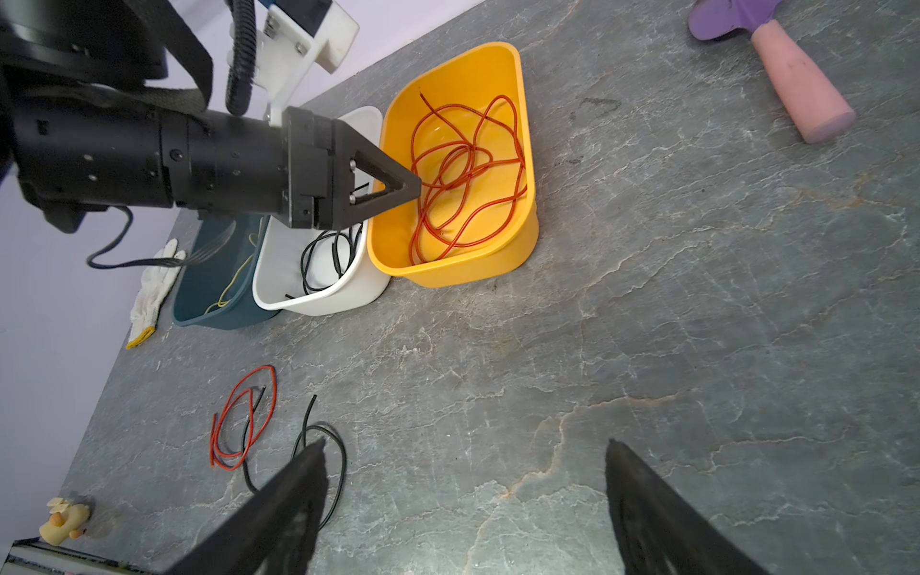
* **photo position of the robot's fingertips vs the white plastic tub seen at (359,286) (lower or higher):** lower
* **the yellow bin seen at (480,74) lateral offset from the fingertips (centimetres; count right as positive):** +2.2
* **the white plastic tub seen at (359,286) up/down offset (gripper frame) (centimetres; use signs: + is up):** -6.6
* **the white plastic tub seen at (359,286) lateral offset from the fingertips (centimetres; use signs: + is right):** -10.2
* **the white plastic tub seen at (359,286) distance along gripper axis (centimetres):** 22.3
